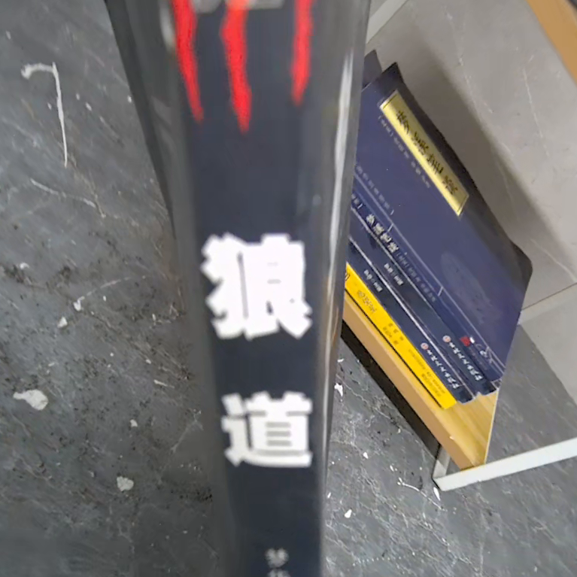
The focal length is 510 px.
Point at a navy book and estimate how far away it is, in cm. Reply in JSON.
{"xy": [414, 192], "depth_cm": 33.3}
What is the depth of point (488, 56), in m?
0.537
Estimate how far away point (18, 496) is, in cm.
19.5
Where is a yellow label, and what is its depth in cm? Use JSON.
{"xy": [393, 107], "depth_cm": 35.2}
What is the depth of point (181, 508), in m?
0.236
